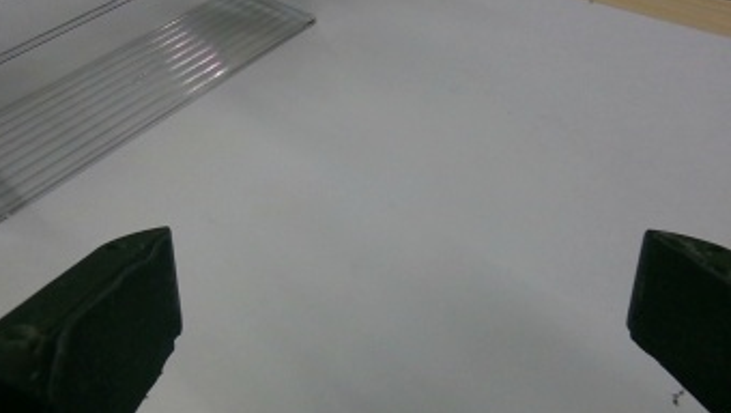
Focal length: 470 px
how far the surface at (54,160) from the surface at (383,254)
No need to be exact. 201 millimeters
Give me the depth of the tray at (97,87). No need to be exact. 308 millimeters
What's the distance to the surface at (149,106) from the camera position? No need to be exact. 292 millimeters
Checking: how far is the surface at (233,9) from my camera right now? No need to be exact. 359 millimeters
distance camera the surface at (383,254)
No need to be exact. 214 millimeters
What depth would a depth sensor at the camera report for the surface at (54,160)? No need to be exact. 267 millimeters
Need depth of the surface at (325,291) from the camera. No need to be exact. 203 millimeters
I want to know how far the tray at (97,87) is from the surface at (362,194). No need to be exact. 204 millimeters
